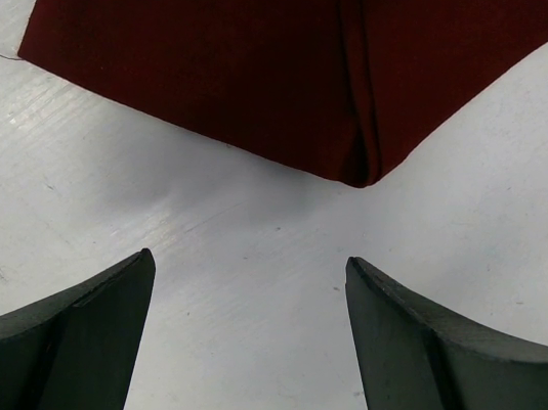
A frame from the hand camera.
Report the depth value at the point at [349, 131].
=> 18.3cm.
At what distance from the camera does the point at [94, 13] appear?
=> 15.0cm.
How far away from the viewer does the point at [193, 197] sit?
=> 18.5cm.
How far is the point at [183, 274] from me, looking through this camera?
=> 19.8cm.
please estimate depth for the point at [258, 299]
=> 21.1cm.
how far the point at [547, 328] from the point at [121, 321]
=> 27.6cm.
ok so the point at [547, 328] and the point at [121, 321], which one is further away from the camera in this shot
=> The point at [547, 328].
